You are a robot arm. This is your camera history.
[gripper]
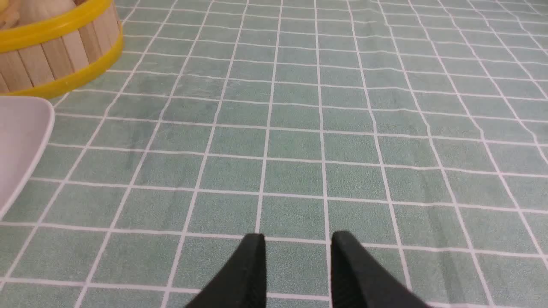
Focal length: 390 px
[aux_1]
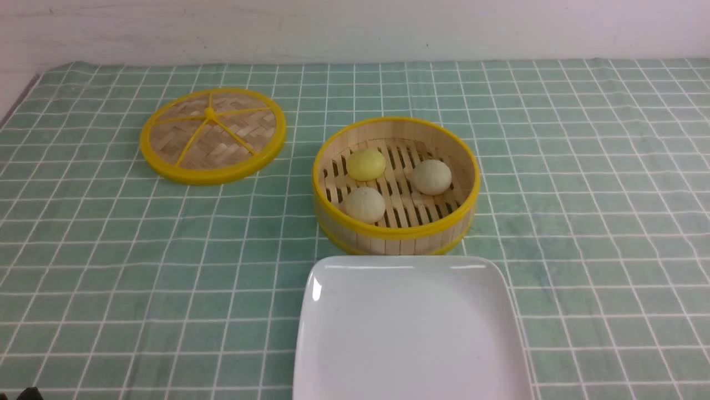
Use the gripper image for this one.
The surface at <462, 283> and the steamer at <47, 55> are 37.8 centimeters apart.
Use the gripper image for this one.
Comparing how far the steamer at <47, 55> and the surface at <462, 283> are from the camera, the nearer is the surface at <462, 283>.
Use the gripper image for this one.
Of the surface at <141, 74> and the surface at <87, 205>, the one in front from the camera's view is the surface at <87, 205>.
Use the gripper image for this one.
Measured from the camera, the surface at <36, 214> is 26.8 centimeters away.
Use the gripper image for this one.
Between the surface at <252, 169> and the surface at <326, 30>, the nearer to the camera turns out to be the surface at <252, 169>.
